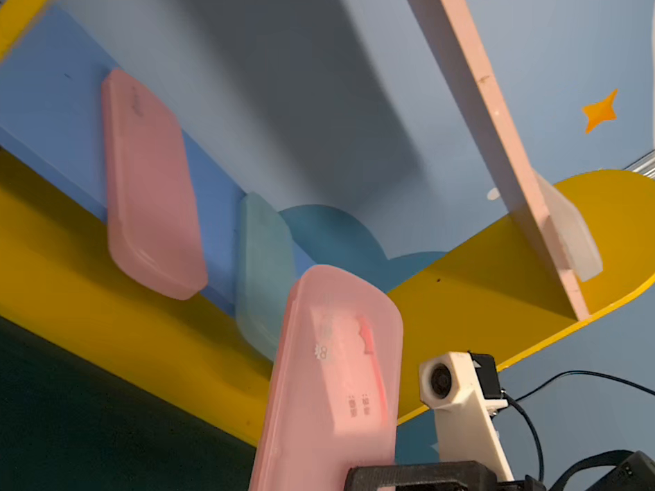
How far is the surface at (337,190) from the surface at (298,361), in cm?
It comes to 55.5 cm.

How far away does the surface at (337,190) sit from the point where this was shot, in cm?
Somewhere near 76.5 cm.

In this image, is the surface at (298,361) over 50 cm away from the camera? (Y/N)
N

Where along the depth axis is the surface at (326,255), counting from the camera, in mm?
Around 856 mm.

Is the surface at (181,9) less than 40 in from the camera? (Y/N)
Y

